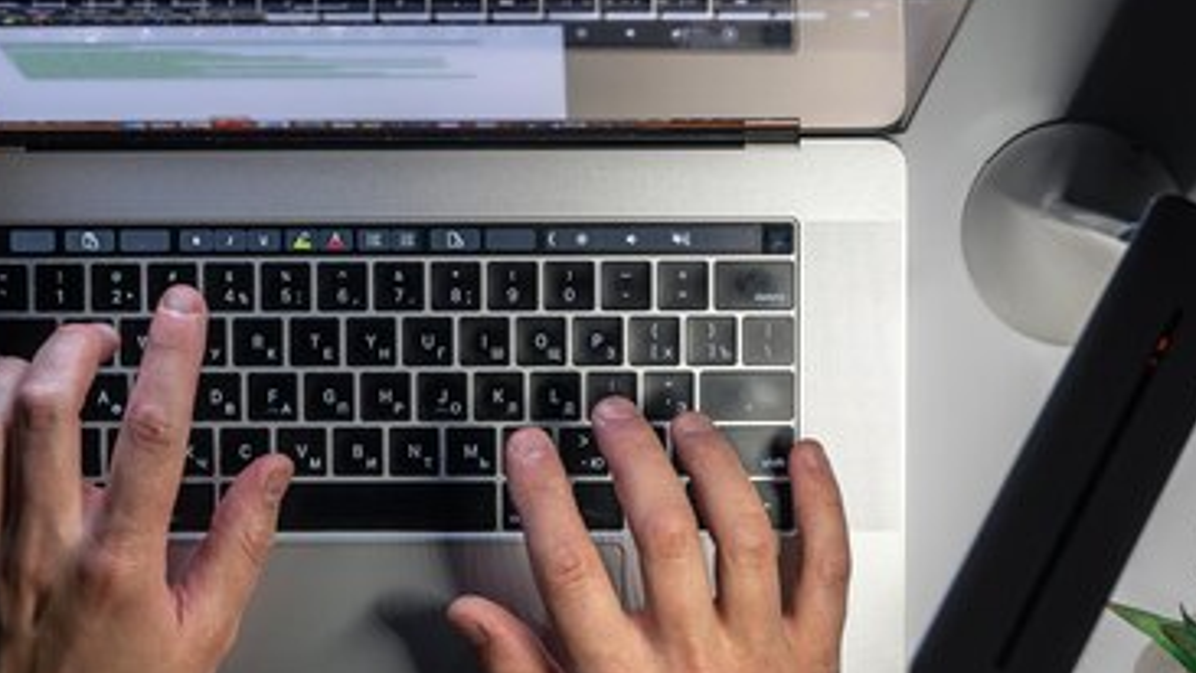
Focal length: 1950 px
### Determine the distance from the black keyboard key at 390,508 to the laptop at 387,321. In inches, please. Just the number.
2.4

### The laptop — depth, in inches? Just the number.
24.9

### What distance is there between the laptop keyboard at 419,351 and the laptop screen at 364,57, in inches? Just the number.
4.0

